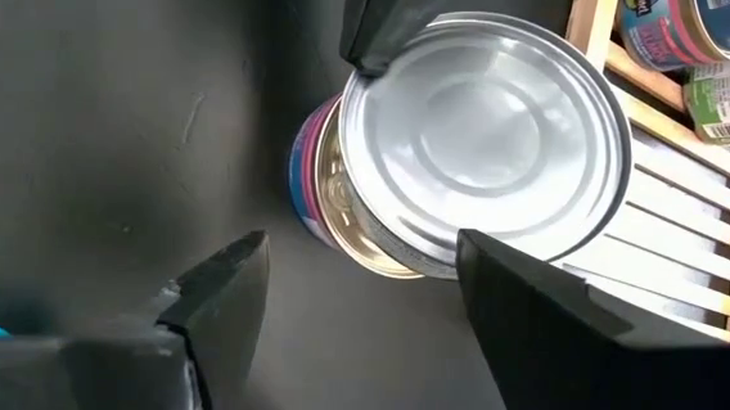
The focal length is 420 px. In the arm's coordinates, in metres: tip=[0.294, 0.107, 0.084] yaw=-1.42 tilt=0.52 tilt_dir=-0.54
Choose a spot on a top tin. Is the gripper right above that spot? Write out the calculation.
Top tin: at (483, 129)
Where the gripper would land: (276, 223)
Offset right in the image ~ 0.045 m
Offset up in the image ~ 0.034 m
Image right, in the arm's axes = (cos(yaw), sin(yaw)) = (cos(-1.42), sin(-1.42)) = (0.150, -0.989)
Image up, in the arm's axes = (-sin(yaw), cos(yaw)) = (0.989, 0.150)
Move = offset right * image right + offset up * image up = 0.045 * (0.150, -0.989) + 0.034 * (0.989, 0.150) = (0.040, -0.039) m
New position = tip + move = (0.294, 0.107) + (0.040, -0.039) = (0.334, 0.068) m
Length of the move = sqrt(0.040**2 + (-0.039)**2) = 0.056 m
Lined up (within 0.02 m)? 0.056 >= 0.02, so no
